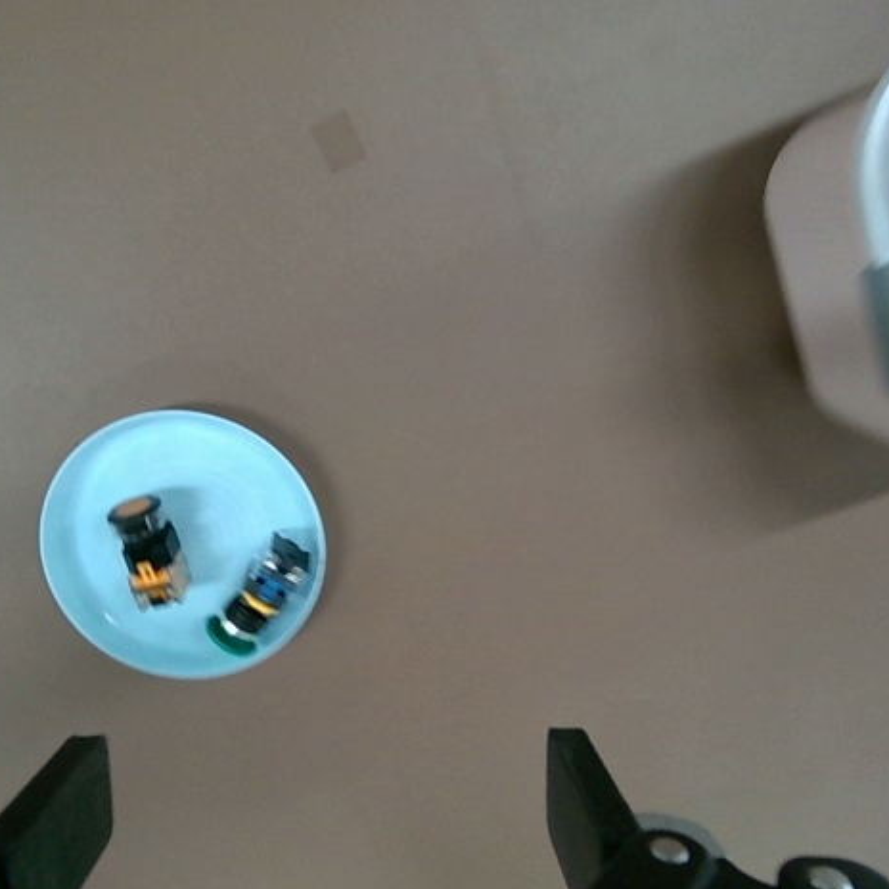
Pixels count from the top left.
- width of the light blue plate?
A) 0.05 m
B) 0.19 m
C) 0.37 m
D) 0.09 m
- B)
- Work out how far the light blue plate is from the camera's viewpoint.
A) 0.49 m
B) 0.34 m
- A)
